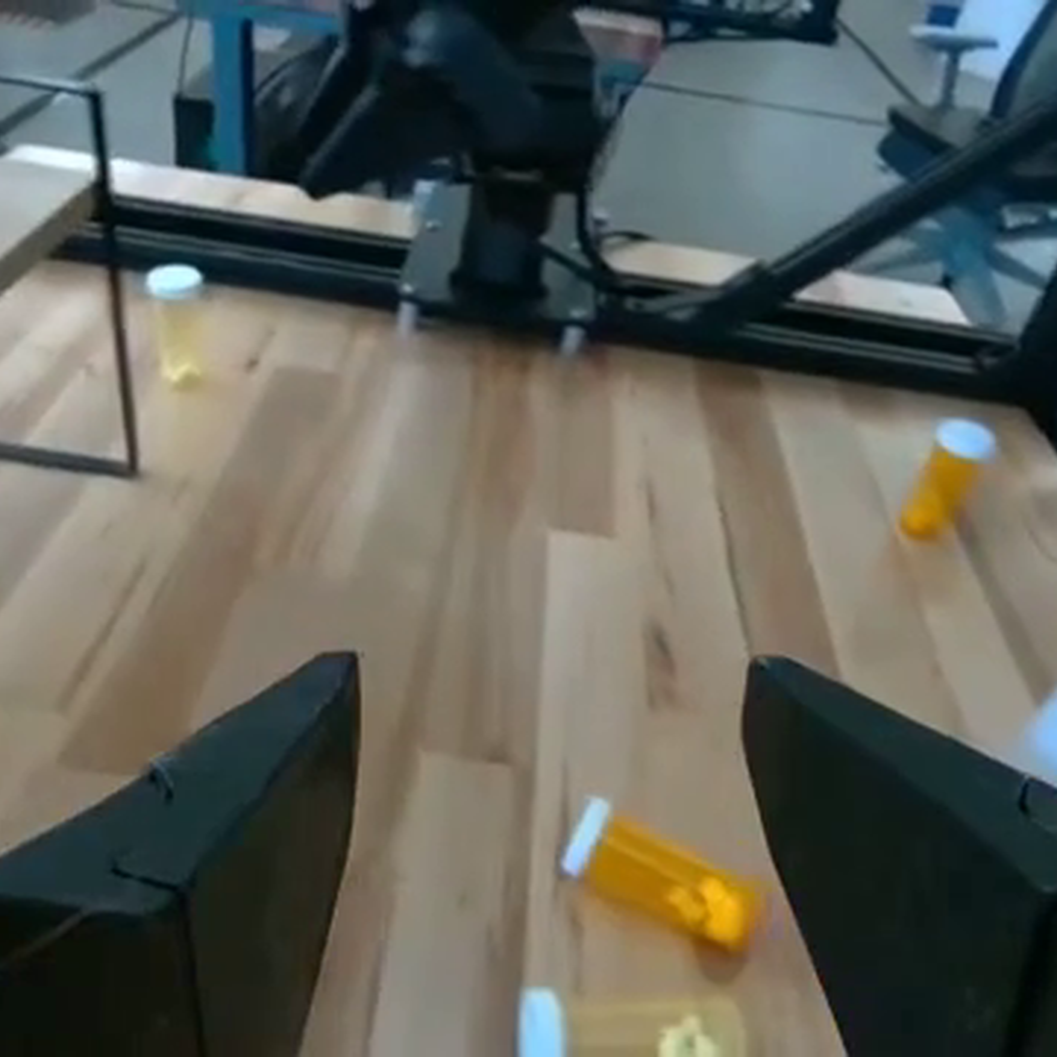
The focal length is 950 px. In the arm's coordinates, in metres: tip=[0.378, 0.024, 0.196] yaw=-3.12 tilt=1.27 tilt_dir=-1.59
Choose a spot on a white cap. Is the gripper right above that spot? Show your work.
White cap: pixel (174, 280)
Going straight down, the gripper lands: below the image
Error right in the image ≈ -0.157 m
Error up in the image ≈ 0.395 m
Image right, in the arm's axes = (cos(yaw), sin(yaw)) = (cos(-3.12), sin(-3.12)) = (-1.000, -0.022)
Image up, in the arm's axes = (-sin(yaw), cos(yaw)) = (0.022, -1.000)
Move = error right × image right + error up × image up = -0.157 × (-1.000, -0.022) + 0.395 × (0.022, -1.000) = (0.166, -0.392) m
New position = tip + move = (0.378, 0.024) + (0.166, -0.392) = (0.544, -0.368) m
Length of the move = √(0.166² + (-0.392)²) = 0.426 m
Lined up (within 0.02 m)? 0.426 ≥ 0.02, so no
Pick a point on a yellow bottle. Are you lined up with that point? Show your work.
Yellow bottle: pixel (638, 867)
Going straight down, the gripper lands: below the image
Error right in the image ≈ 0.062 m
Error up in the image ≈ 0.105 m
Image right, in the arm's axes = (cos(yaw), sin(yaw)) = (cos(-3.12), sin(-3.12)) = (-1.000, -0.022)
Image up, in the arm's axes = (-sin(yaw), cos(yaw)) = (0.022, -1.000)
Move = error right × image right + error up × image up = 0.062 × (-1.000, -0.022) + 0.105 × (0.022, -1.000) = (-0.060, -0.106) m
New position = tip + move = (0.378, 0.024) + (-0.060, -0.106) = (0.318, -0.082) m
Length of the move = √((-0.060)² + (-0.106)²) = 0.122 m
Lined up (within 0.02 m)? 0.122 ≥ 0.02, so no
